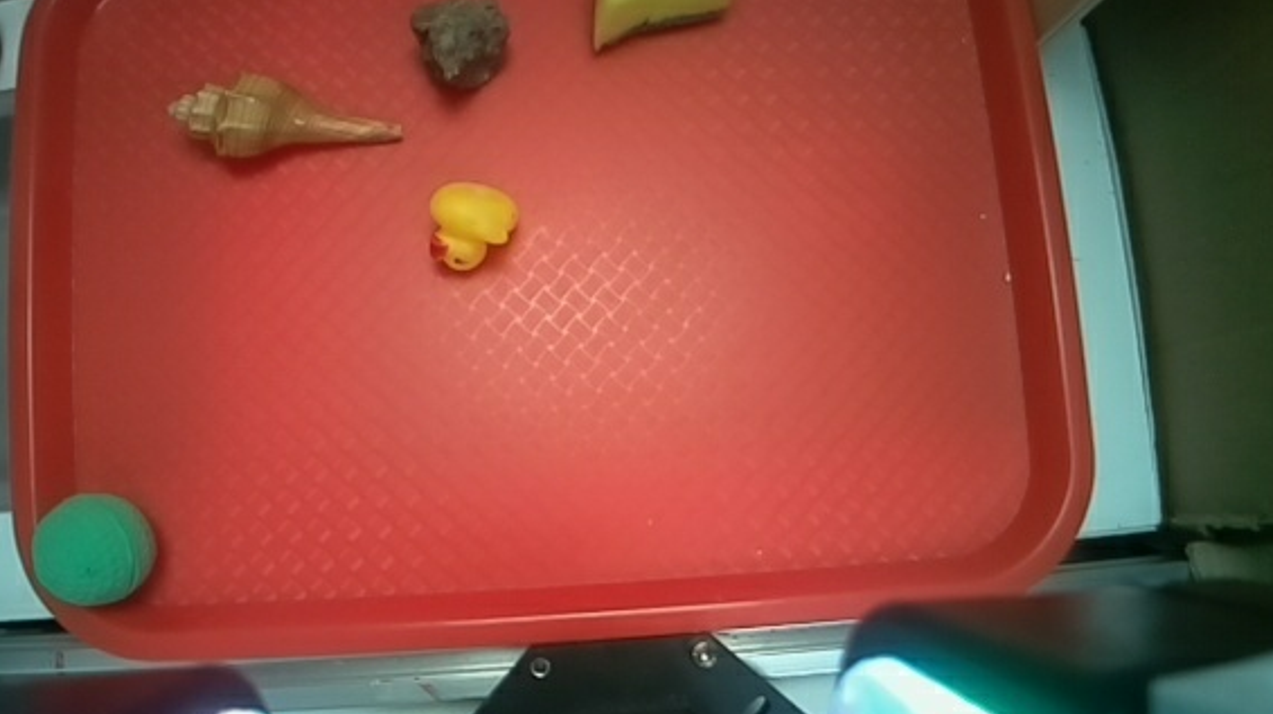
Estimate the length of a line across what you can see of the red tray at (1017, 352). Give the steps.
Real size ≈ 40.9 cm
Opposite edges: (11, 291), (1067, 237)
Apparent size = sqrt((1067 - 11)^2 + (291 - 237)^2) = 1057 px
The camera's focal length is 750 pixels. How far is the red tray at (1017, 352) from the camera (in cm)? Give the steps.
Depth = focal length * real size / apparent size = 750 * 40.9 / 1057 = 29.0 cm
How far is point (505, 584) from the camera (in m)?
0.28
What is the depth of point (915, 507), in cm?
28.6
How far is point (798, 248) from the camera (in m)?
0.29
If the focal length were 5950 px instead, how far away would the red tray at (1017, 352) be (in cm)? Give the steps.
Depth = focal length * real size / apparent size = 5950 * 40.9 / 1057 = 230.2 cm
